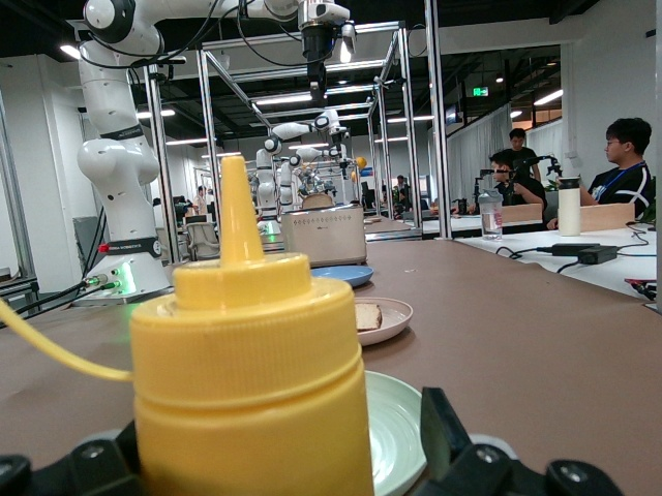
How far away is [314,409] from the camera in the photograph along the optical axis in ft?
0.29

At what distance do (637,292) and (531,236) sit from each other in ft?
3.08

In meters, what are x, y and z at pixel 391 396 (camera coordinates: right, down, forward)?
(0.051, 0.129, 0.352)

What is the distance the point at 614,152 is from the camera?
250.3 cm

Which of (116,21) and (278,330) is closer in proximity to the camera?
(278,330)

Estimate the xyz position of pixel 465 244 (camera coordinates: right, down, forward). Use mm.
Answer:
(480, -20, 1451)

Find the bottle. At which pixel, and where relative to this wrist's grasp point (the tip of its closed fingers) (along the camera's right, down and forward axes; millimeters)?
[254, 382], offset (-6, -31, -78)

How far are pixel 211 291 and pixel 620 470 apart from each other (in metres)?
0.30

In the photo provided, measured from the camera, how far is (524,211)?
2431mm

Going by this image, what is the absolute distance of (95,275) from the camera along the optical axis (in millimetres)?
986

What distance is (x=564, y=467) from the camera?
97 millimetres

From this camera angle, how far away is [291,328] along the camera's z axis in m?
0.09

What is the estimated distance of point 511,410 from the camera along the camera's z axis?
33.9 centimetres

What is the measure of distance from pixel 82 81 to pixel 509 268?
1.13 meters

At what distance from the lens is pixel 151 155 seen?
1.07 m

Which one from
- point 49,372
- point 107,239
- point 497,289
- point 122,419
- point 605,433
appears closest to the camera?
point 605,433

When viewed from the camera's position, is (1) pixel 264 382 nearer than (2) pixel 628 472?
Yes

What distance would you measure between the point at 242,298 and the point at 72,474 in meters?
0.06
